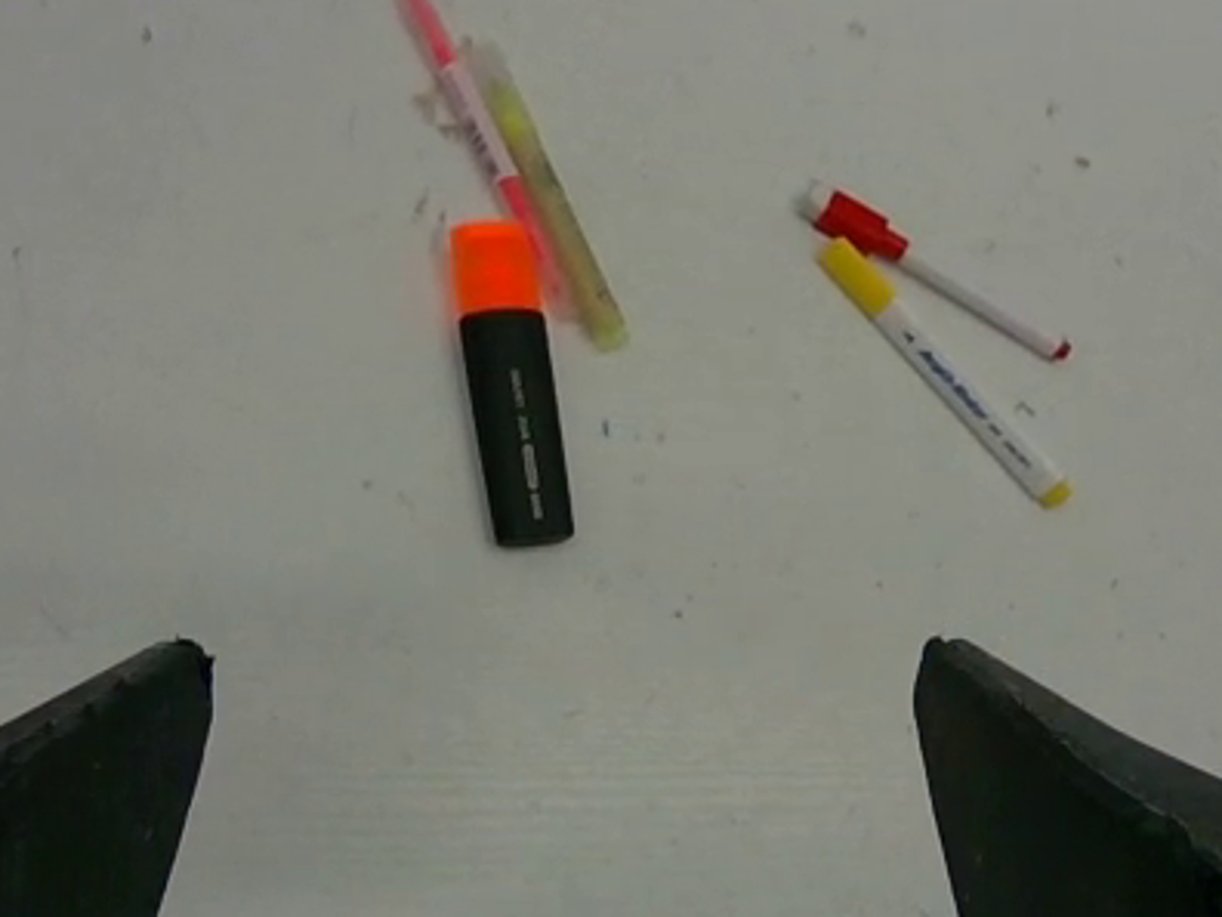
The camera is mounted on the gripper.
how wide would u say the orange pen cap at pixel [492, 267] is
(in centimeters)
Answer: 2.7 cm
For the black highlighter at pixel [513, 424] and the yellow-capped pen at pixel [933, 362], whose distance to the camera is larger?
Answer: the yellow-capped pen
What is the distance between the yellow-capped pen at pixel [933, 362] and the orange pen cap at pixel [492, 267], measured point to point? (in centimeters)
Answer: 15.9 cm
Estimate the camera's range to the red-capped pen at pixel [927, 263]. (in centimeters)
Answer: 44.0 cm
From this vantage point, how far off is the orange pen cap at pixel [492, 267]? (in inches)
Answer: 14.9 in
